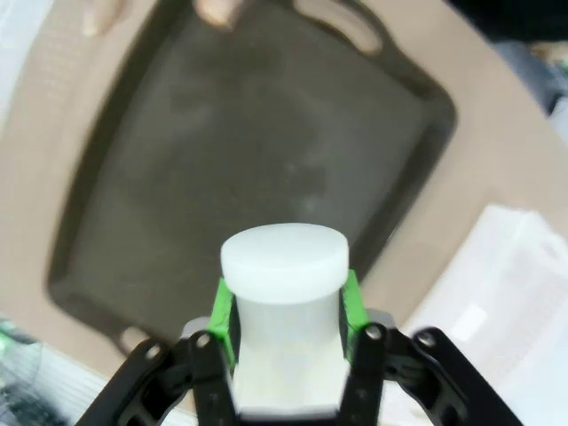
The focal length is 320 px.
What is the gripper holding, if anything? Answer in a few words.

a white container

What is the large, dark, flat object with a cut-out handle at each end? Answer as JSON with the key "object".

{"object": "tray"}

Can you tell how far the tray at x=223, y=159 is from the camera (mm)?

279 millimetres

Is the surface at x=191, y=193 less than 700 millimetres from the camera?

Yes

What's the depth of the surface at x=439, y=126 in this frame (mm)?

275 millimetres

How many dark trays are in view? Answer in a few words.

one tray

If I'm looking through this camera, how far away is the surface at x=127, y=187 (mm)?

276 millimetres

